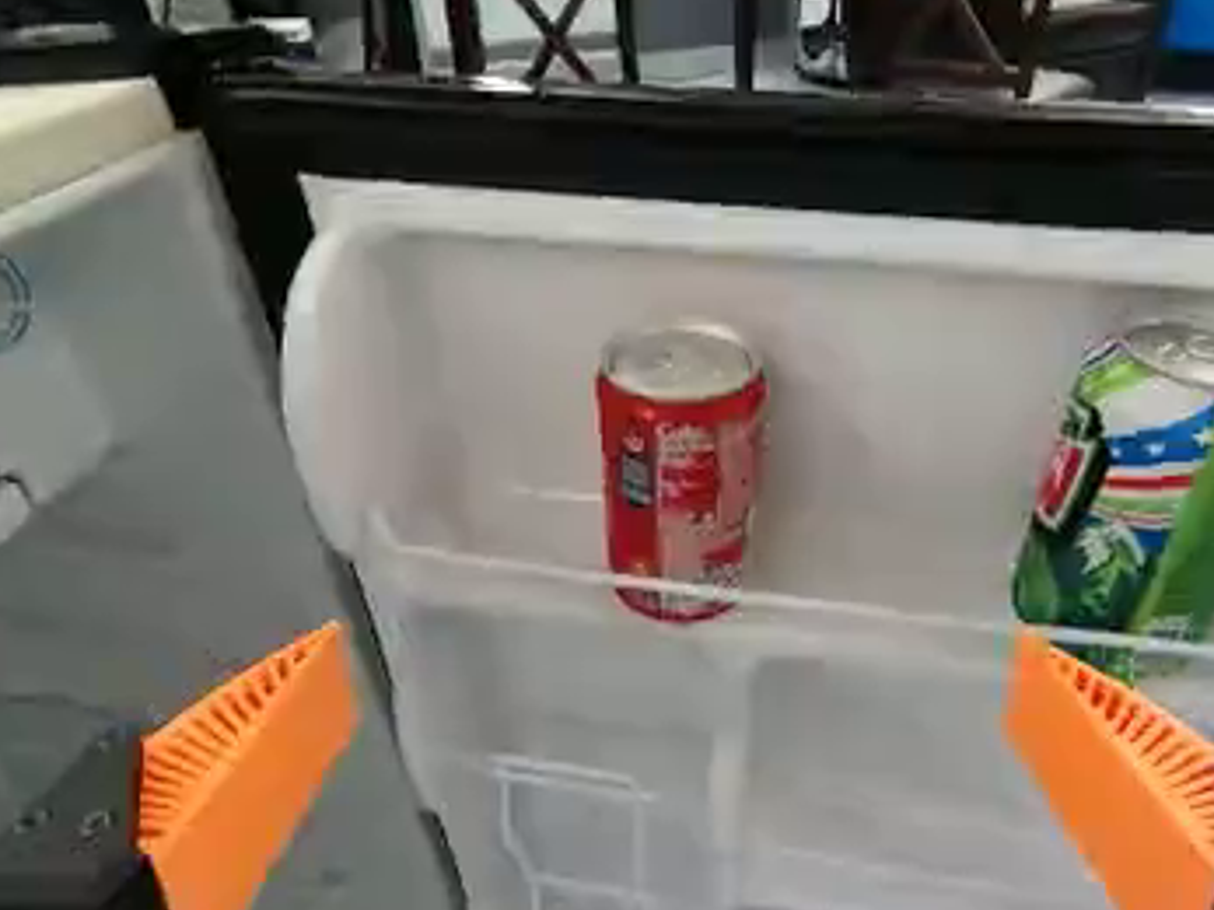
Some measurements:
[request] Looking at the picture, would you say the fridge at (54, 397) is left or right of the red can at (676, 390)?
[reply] Left
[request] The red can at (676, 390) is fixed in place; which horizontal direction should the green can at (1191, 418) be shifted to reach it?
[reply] Left
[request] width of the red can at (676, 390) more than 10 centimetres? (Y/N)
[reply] N
